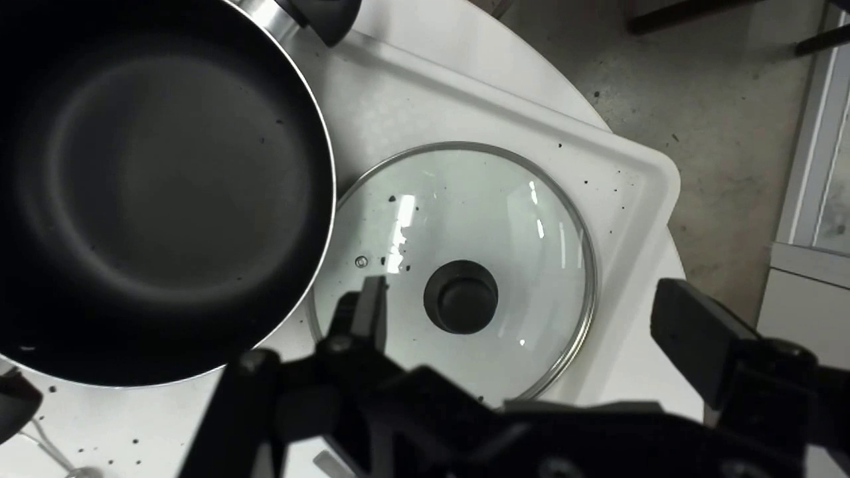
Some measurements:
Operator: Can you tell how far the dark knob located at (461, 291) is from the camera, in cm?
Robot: About 38.2 cm from the camera.
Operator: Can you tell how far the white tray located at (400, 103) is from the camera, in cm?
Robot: About 39.8 cm from the camera.
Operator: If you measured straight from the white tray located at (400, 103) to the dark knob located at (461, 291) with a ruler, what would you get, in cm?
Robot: I'd say 16.0 cm.
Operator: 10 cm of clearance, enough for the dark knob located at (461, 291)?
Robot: Yes
